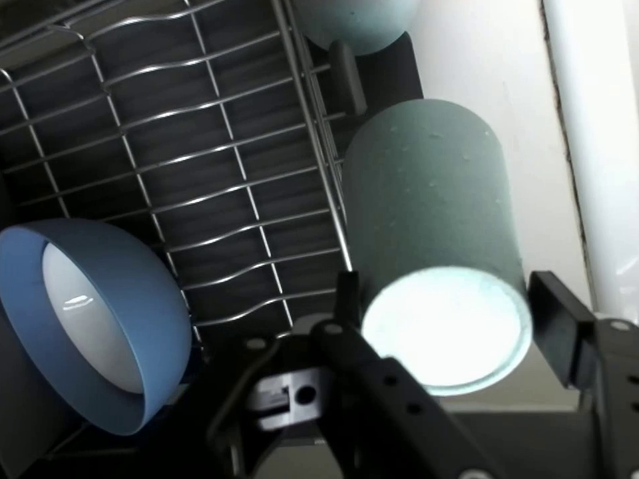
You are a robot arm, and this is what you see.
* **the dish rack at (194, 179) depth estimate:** 383 millimeters.
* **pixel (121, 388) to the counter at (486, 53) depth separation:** 93 millimeters.
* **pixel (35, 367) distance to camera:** 422 millimeters.
